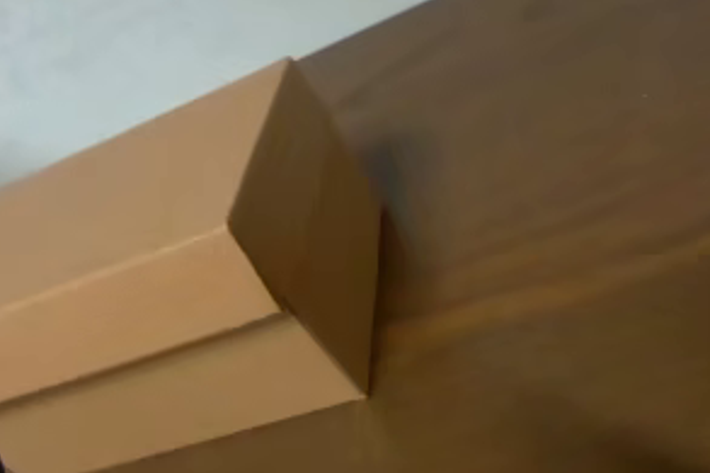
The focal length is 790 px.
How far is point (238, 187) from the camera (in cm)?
28.7
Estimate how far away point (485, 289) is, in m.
0.342
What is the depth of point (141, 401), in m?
0.336
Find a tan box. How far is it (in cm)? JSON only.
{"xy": [132, 321], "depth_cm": 29.4}
